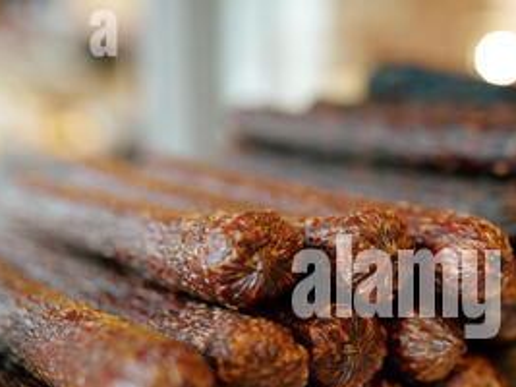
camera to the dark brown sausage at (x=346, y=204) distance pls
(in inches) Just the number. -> 22.6
